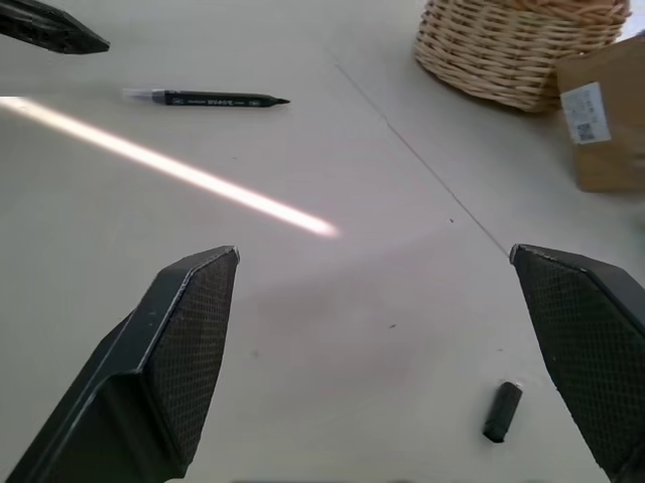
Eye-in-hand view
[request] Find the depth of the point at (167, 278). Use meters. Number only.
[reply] 0.076
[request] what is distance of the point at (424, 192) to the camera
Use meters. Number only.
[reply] 0.324
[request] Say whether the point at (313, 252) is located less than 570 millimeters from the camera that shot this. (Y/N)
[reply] Y
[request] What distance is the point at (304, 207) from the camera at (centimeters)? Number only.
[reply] 28.7
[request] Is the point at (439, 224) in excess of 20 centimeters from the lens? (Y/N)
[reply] Y
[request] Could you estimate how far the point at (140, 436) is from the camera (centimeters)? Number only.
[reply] 6.1
